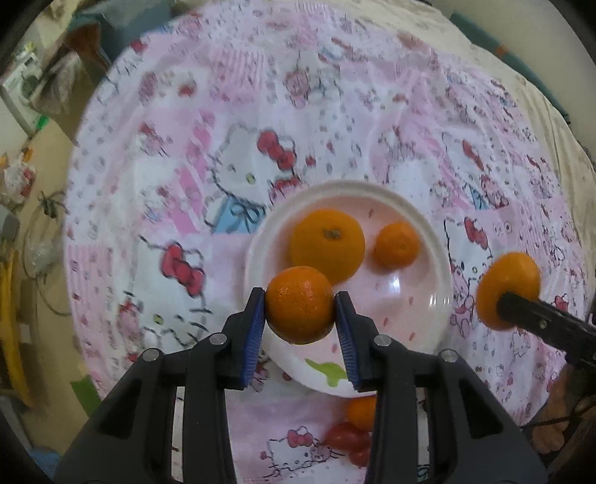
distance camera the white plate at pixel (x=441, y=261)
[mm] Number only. 205
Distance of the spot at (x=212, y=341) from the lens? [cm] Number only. 7.4
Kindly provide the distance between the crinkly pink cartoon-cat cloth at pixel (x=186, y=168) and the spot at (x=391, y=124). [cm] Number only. 26.4
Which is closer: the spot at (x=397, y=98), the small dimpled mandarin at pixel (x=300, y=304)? small dimpled mandarin at pixel (x=300, y=304)
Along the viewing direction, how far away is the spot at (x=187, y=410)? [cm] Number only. 4.3
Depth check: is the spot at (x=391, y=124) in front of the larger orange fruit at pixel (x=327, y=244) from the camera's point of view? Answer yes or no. No
